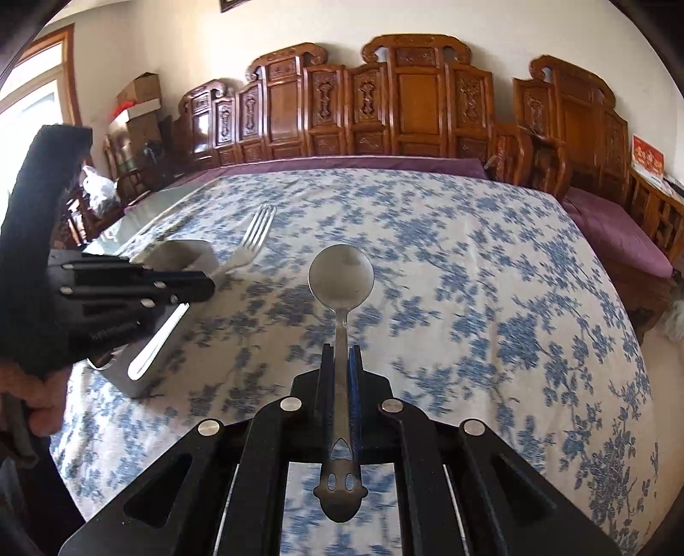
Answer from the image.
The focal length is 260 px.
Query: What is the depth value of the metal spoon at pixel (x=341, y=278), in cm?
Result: 15.8cm
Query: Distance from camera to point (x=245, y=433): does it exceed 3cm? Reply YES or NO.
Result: YES
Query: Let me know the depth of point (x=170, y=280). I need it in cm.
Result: 14.3cm
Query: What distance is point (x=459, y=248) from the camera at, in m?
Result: 0.318m
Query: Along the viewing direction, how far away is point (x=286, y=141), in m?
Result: 1.256m
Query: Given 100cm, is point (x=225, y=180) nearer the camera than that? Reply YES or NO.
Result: YES
